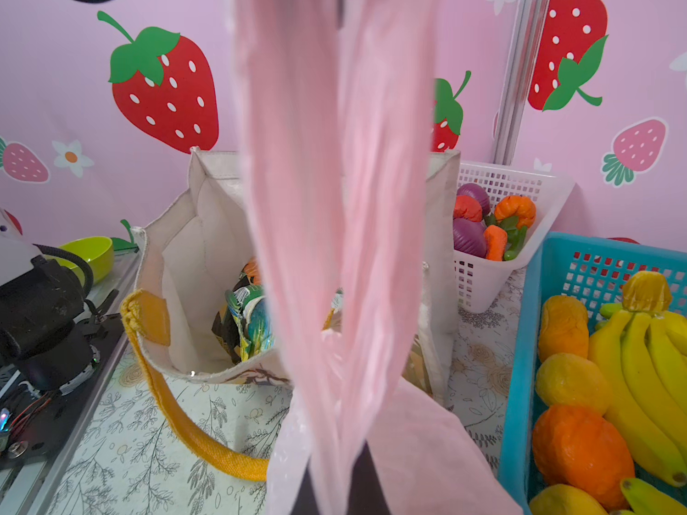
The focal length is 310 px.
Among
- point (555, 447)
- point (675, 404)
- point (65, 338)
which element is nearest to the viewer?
point (555, 447)

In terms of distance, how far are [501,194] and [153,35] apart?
0.665 m

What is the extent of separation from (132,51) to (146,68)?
0.027 meters

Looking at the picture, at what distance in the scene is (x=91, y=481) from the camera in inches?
11.65

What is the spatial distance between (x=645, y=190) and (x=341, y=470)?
1.916ft

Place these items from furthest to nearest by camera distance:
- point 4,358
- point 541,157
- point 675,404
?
point 541,157 > point 4,358 > point 675,404

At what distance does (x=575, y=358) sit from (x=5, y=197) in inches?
35.20

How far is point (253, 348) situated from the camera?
0.835ft

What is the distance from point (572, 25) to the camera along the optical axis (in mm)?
505

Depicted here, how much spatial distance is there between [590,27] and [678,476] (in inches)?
22.27

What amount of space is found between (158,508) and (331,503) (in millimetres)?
311

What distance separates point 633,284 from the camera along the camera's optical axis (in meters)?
0.319

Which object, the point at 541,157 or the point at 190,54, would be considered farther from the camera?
the point at 541,157

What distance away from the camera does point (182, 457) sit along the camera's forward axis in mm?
308

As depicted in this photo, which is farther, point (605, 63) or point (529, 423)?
point (605, 63)

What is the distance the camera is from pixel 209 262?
33.9cm

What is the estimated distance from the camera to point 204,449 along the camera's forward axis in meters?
0.271

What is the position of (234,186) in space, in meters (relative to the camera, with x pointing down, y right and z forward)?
(-0.078, -0.128, 0.359)

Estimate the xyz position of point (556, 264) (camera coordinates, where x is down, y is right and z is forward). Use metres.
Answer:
(0.008, 0.275, 0.401)

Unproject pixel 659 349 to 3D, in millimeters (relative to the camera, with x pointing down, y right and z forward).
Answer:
(88, 323, 320)

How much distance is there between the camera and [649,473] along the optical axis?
0.239 m

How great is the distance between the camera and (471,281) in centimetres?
38.7

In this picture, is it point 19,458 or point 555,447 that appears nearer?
point 555,447
